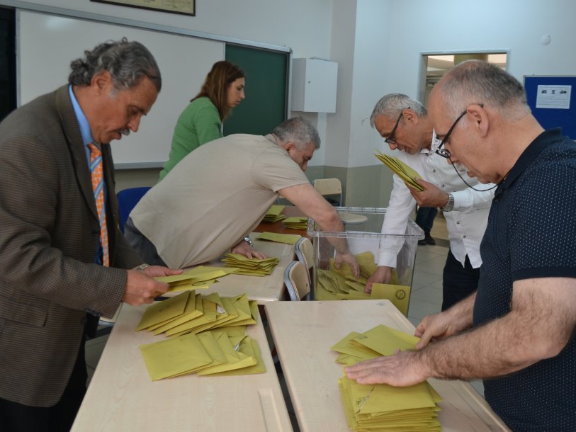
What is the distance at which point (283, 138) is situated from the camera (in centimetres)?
258

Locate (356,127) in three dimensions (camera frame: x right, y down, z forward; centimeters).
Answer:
(87, -112, 684)

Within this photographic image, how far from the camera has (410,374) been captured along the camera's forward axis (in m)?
1.20

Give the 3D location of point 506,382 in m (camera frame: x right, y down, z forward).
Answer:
(0.50, 0.38, 1.23)

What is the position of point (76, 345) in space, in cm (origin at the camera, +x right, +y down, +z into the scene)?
(-62, 38, 160)

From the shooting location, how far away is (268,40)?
5.86 metres

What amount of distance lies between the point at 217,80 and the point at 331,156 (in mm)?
3195

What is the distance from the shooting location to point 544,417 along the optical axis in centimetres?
114

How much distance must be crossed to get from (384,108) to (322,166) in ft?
14.8

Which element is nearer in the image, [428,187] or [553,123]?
[428,187]

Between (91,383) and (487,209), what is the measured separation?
1.85 metres

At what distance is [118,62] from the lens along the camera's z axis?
1512 mm

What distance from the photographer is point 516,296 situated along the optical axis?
102cm

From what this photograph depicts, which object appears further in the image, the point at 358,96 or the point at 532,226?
the point at 358,96

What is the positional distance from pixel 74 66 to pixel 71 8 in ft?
10.0

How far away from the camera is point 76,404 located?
6.37 feet

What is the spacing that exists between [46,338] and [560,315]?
1298 millimetres

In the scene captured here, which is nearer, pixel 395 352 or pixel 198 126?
pixel 395 352

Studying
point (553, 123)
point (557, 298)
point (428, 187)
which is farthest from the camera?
point (553, 123)

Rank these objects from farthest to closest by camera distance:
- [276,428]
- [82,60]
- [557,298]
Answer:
[82,60]
[276,428]
[557,298]

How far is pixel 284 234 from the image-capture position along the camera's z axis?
10.9 ft

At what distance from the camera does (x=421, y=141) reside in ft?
8.23

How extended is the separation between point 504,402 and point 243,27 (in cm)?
500
